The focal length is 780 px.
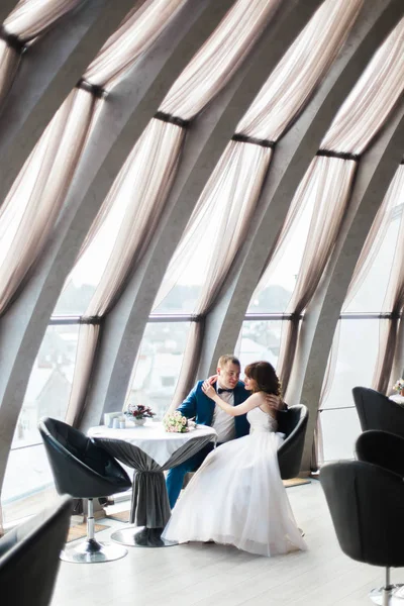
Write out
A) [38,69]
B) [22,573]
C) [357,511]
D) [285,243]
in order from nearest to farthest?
[22,573], [357,511], [38,69], [285,243]

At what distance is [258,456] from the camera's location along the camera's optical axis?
21.5 ft

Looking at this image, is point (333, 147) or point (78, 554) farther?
point (333, 147)

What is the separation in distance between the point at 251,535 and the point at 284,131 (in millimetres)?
4139

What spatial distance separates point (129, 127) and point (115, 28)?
989 mm

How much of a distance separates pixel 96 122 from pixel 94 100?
17 centimetres

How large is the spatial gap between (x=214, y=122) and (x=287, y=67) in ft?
3.24

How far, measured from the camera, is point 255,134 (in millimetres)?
7918

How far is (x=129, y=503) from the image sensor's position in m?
7.82

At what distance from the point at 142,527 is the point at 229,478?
1.00 metres

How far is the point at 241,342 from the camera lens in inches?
356

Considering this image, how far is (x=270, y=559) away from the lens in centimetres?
610

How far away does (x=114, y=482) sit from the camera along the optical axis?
6.01m

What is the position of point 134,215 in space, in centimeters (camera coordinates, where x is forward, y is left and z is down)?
(702, 60, -78)

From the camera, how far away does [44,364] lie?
22.9ft

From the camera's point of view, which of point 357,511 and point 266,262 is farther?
point 266,262

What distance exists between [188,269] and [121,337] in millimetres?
1195

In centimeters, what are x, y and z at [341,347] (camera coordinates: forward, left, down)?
(1048, -187, 60)

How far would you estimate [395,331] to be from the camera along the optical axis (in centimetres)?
1119

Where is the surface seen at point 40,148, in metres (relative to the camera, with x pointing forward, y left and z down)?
(5.84, 1.20, -1.15)

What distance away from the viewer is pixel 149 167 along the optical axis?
22.9ft

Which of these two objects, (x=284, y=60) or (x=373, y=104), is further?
(x=373, y=104)

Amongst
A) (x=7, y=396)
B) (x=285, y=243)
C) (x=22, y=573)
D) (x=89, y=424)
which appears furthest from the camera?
(x=285, y=243)
